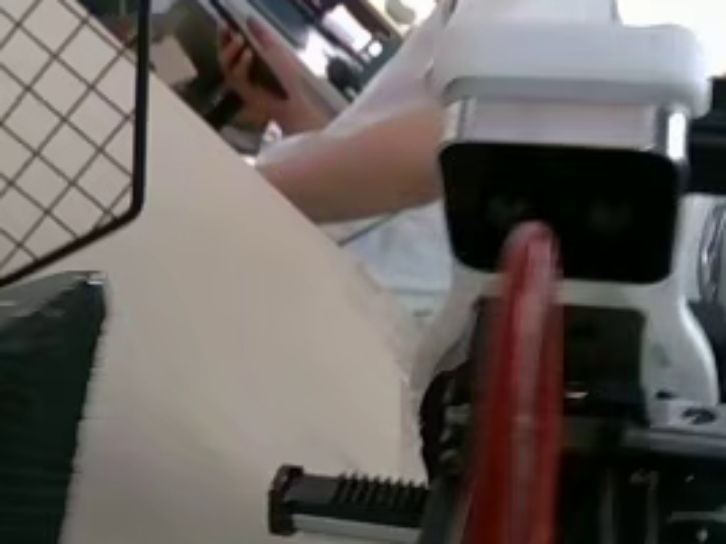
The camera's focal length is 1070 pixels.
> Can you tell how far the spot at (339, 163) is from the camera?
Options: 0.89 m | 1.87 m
0.89 m
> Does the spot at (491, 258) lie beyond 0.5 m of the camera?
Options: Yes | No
No
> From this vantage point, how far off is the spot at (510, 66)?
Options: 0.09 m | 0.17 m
0.17 m
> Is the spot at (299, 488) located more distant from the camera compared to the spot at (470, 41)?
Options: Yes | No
Yes
